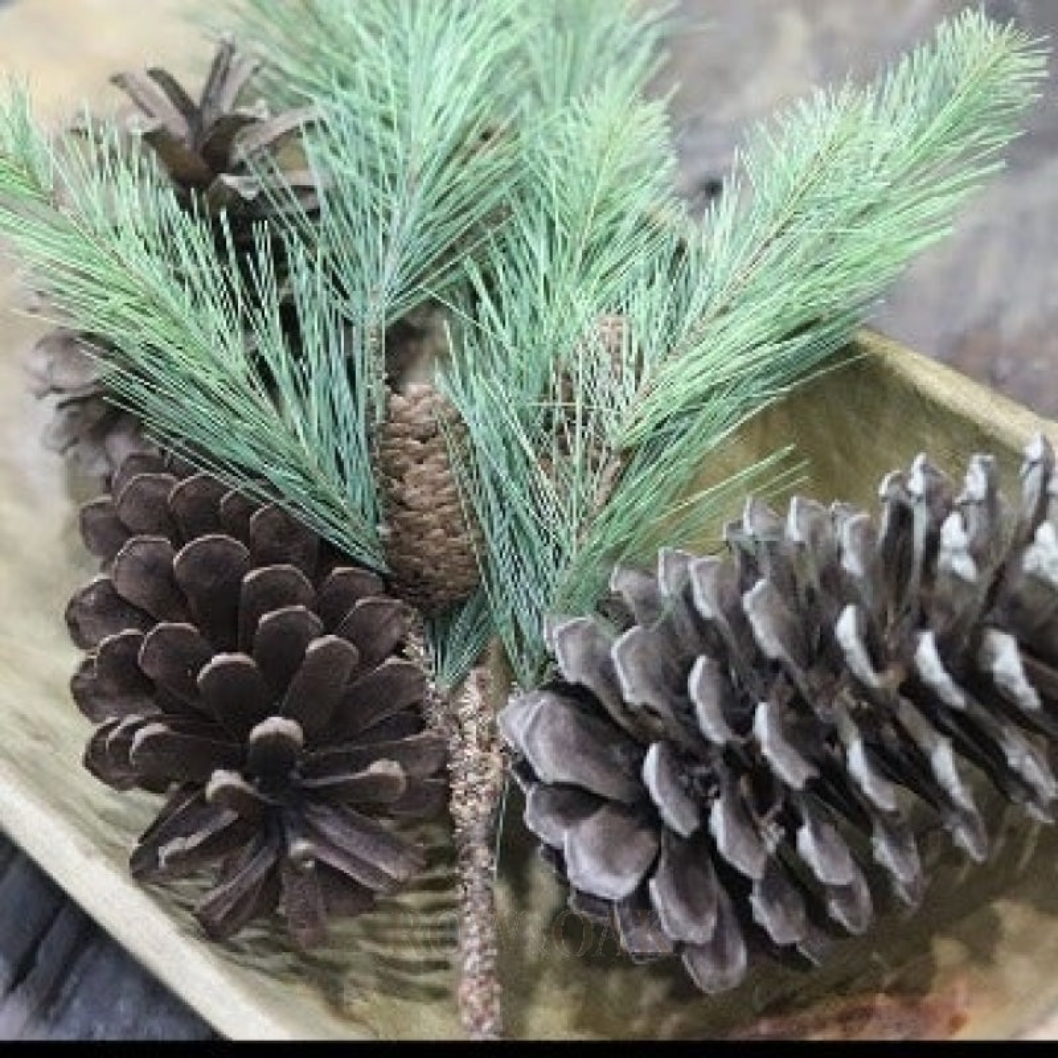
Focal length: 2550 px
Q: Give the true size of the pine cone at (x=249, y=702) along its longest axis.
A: 8.6 centimetres
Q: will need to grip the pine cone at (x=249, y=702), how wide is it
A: 5.9 centimetres
